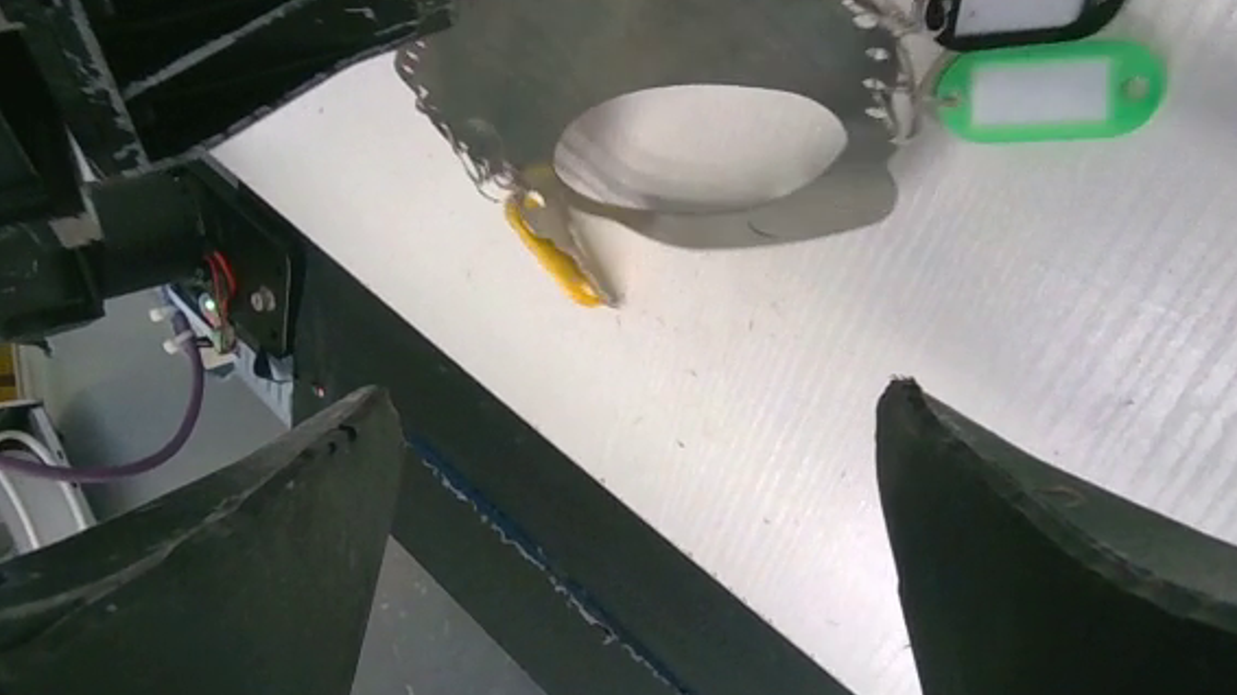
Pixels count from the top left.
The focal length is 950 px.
Query: will need to grip the green-tagged key at (x=1076, y=90), how wide is it
In mm, please. Leave out the unit.
Result: 22
Query: Checking: how far is the green-tagged key at (x=1076, y=90) from my camera right now in mm? Leave out the unit.
Result: 219
